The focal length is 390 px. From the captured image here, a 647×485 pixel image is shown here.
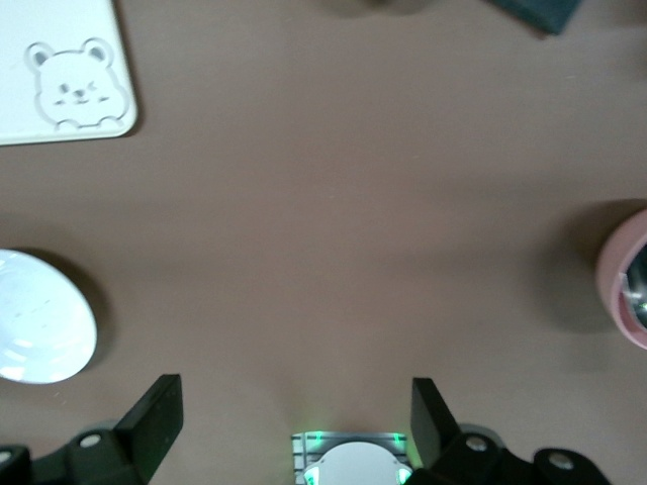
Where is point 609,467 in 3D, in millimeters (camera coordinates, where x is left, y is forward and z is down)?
(-471, 646, 372)

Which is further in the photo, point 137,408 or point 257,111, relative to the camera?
point 257,111

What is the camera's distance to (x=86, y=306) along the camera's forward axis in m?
0.551

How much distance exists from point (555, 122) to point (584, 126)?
3.6 cm

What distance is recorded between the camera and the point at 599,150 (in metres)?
0.475

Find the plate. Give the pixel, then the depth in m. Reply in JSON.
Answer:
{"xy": [41, 318], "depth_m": 0.581}

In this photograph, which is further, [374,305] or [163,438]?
[374,305]

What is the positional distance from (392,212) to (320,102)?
16.5 cm

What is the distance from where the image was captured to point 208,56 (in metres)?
0.455

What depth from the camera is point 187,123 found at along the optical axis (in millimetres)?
484

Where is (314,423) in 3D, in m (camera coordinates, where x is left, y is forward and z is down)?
(0.018, 0.643, 0.297)

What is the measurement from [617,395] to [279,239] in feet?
1.867

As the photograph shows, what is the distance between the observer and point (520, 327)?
1.853ft

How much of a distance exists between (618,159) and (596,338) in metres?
0.262

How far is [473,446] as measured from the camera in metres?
0.103

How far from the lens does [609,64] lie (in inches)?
17.40

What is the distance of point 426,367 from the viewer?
0.596m

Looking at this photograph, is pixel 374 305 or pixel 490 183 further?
pixel 374 305
